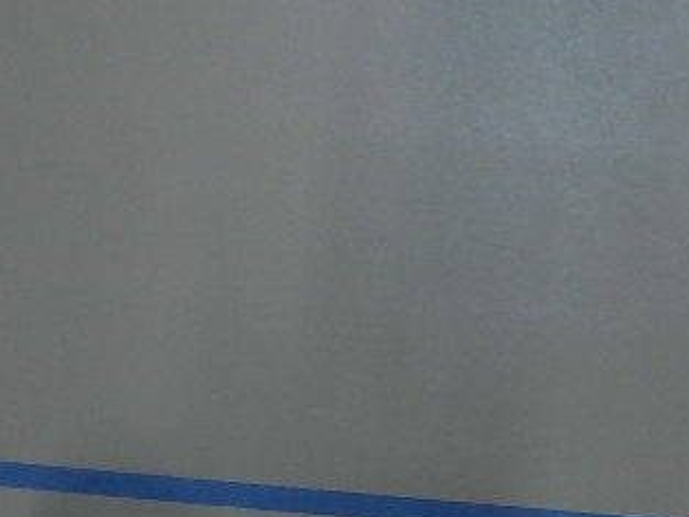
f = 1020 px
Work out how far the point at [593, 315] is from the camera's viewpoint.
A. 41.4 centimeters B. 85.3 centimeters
A. 41.4 centimeters
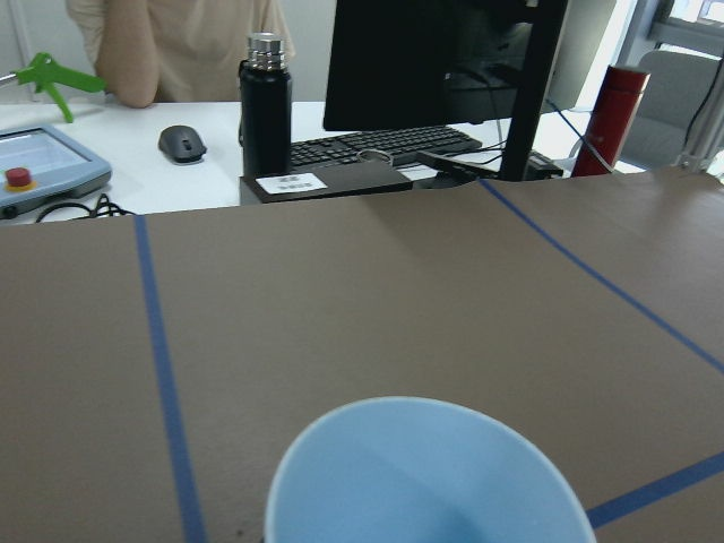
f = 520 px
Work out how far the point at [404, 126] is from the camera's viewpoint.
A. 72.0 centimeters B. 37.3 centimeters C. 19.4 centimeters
A. 72.0 centimeters
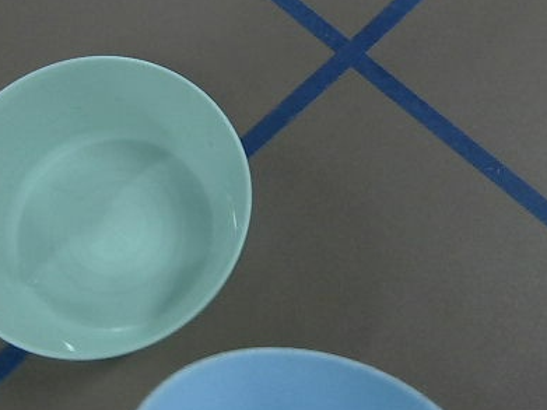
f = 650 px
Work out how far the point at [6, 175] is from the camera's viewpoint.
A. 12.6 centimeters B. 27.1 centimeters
B. 27.1 centimeters
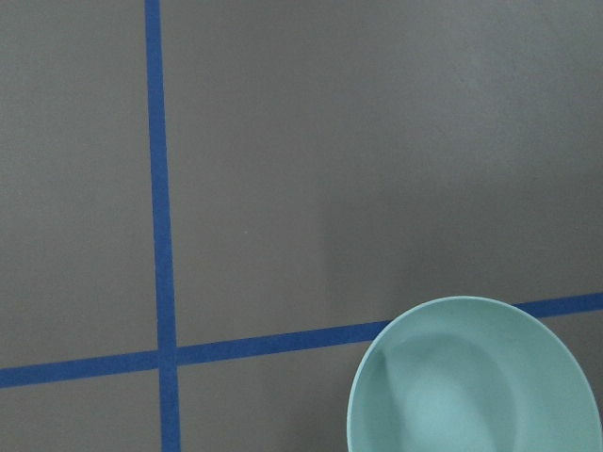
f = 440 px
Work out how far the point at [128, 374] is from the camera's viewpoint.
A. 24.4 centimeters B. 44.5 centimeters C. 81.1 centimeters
A. 24.4 centimeters
